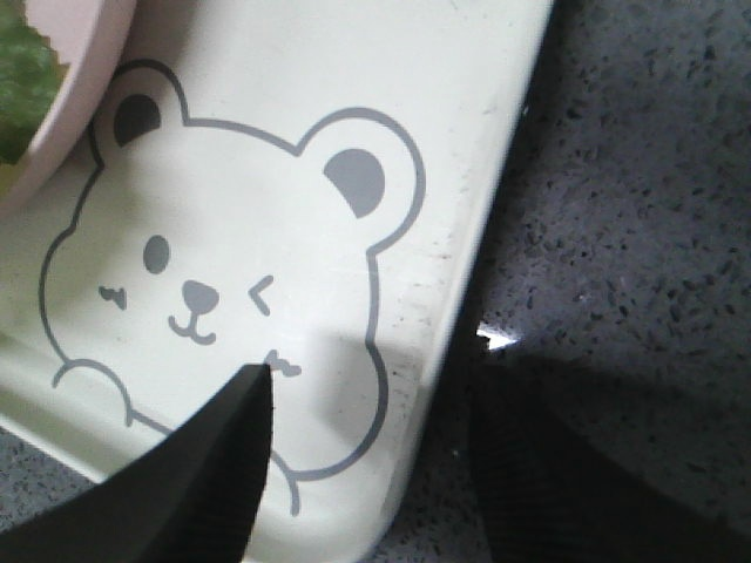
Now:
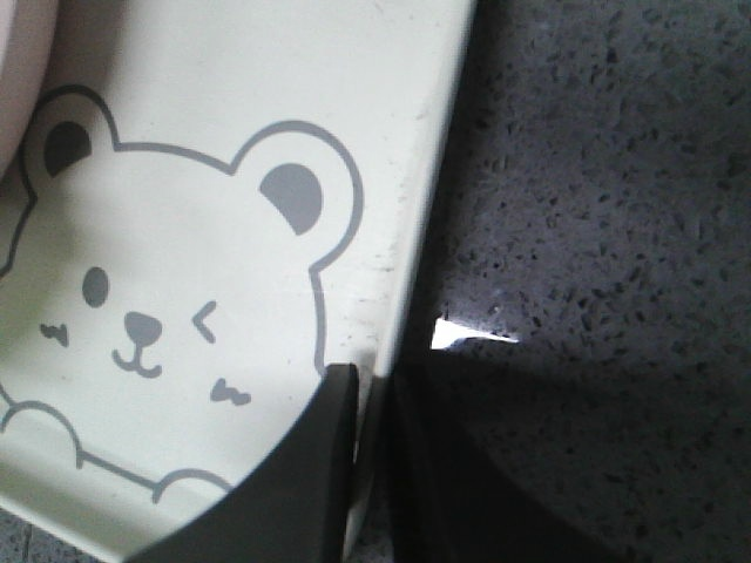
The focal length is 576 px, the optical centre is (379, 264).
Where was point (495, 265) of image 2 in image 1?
[583, 254]
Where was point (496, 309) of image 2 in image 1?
[582, 297]
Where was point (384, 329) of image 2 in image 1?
moved
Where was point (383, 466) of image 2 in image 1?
on the gripper
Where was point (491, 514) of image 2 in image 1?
on the gripper
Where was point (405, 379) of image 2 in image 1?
on the gripper
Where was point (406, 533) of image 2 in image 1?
on the gripper
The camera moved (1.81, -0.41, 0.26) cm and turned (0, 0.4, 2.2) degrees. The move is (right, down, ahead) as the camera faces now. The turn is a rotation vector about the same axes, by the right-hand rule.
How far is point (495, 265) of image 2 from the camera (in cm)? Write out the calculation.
Same point in image 1: (583, 254)
Lens distortion: small
With the camera's turn undone = (583, 254) rotated by (0, -0.4, -2.2) degrees = (578, 246)
Shift in x = 578 - 495 = 83 px
Pixels from centre = 578 - 379 = 199 px
Depth = (focal length · move right - pixels from centre · move ahead) / shift = (576 · 1.81 - 199 · 0.26) / 83 = (1042.56 - 51.74) / 83 = 990.82 / 83 = 11.9 cm
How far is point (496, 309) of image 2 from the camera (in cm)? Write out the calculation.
Same point in image 1: (582, 297)
Lens distortion: small
With the camera's turn undone = (582, 297) rotated by (0, -0.4, -2.2) degrees = (579, 289)
Shift in x = 579 - 496 = 83 px
Pixels from centre = 579 - 379 = 200 px
Depth = (focal length · move right - pixels from centre · move ahead) / shift = (576 · 1.81 - 200 · 0.26) / 83 = (1042.56 - 52) / 83 = 990.56 / 83 = 11.9 cm
